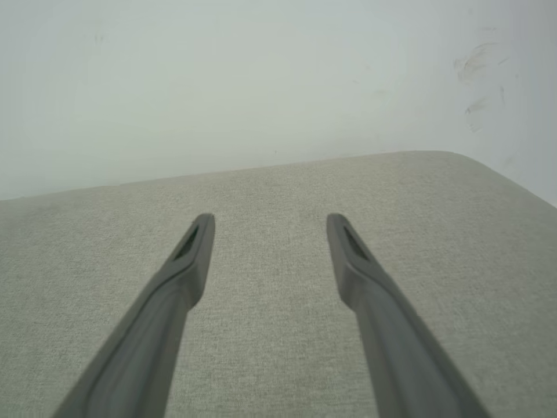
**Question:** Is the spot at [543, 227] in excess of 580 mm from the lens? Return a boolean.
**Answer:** False

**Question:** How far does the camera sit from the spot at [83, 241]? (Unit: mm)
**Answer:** Measured from the camera, the spot at [83, 241] is 337 mm away.

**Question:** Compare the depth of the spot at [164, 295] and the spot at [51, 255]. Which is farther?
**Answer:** Of the spot at [164, 295] and the spot at [51, 255], the more distant from the viewpoint is the spot at [51, 255].

